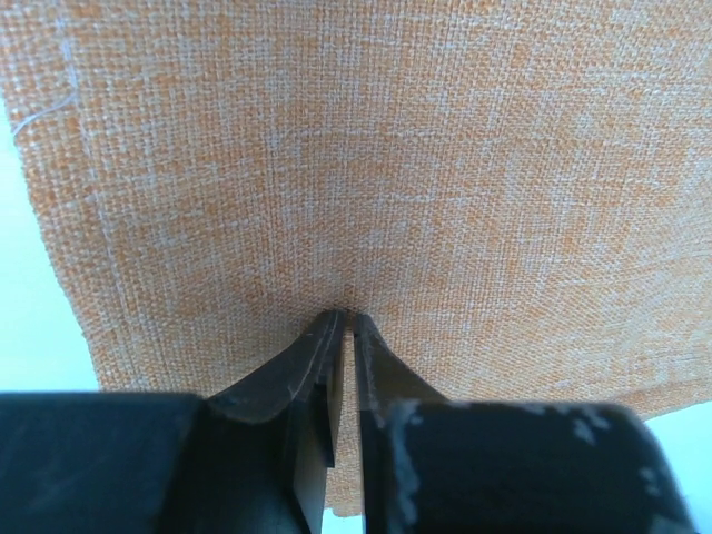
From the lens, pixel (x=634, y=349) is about 19.3 centimeters away.
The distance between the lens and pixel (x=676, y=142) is 14.0 centimeters.
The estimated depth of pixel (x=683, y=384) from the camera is 22.4 centimeters.
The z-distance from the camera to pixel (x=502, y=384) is 18.2 centimeters.
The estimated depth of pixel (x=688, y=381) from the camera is 22.4 centimeters.
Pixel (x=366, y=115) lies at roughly 11.2 centimeters from the camera.
